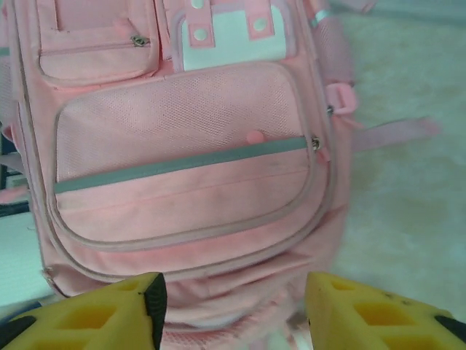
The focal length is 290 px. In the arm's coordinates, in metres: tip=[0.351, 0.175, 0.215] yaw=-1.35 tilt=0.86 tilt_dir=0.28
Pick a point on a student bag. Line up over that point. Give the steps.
Student bag: pixel (190, 168)
Where the gripper would land: (245, 294)
Gap right in the image: about -0.040 m
Gap up in the image: about 0.091 m
Image right, in the arm's axes = (cos(yaw), sin(yaw)) = (cos(-1.35), sin(-1.35)) = (0.219, -0.976)
Image up, in the arm's axes = (-sin(yaw), cos(yaw)) = (0.976, 0.219)
Move = gap right * image right + gap up * image up = -0.040 * (0.219, -0.976) + 0.091 * (0.976, 0.219) = (0.080, 0.059) m
Goal = tip + move = (0.351, 0.175) + (0.080, 0.059) = (0.431, 0.234) m
Distance to move = sqrt(0.080^2 + 0.059^2) = 0.099 m
Lined up already (within 0.02 m)? 0.099 >= 0.02, so no
